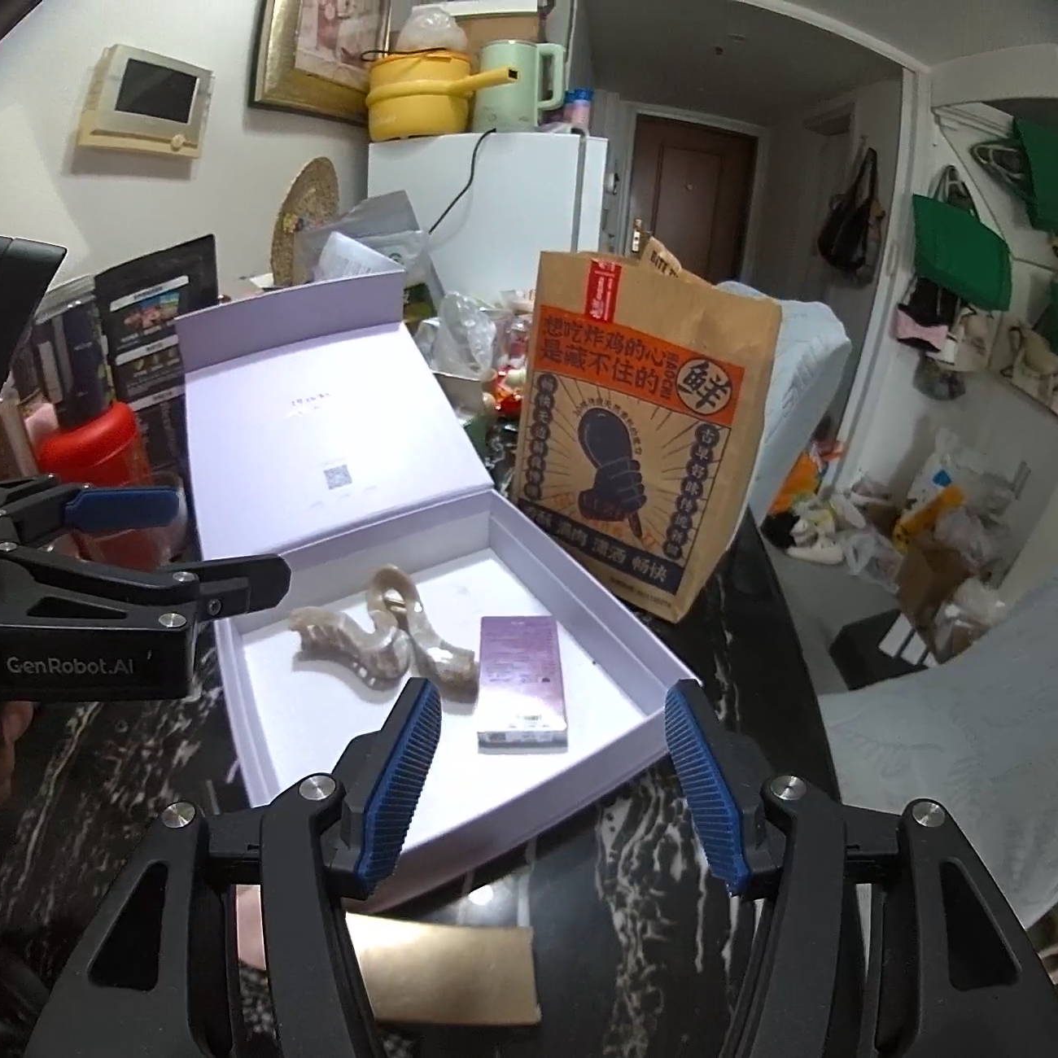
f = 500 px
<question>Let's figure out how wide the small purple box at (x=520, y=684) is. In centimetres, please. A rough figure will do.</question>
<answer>About 5 centimetres, judging by the image.</answer>
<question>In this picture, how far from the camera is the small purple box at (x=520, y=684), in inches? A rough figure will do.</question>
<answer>Approximately 11 inches.</answer>
